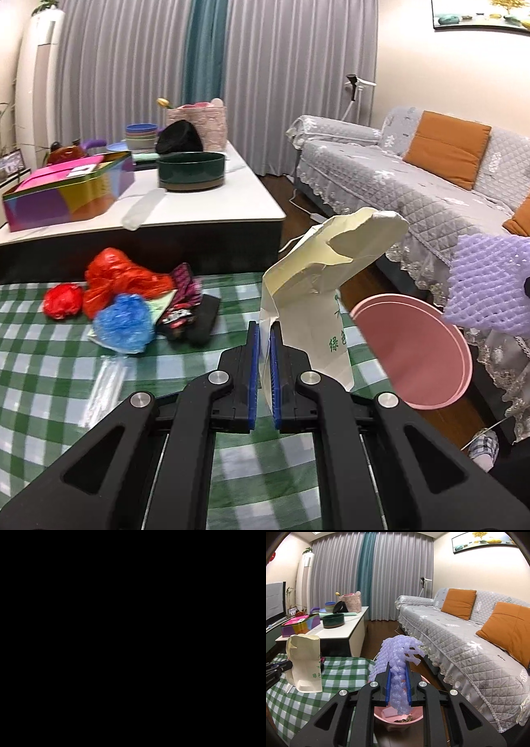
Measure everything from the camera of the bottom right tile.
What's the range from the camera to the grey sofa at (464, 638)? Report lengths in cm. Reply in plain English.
That's 44.1cm.

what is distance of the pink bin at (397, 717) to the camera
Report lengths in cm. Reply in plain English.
Somewhere near 42.7cm.

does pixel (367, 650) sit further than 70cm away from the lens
yes

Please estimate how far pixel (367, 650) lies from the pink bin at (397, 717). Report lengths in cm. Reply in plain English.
It's about 78.9cm.

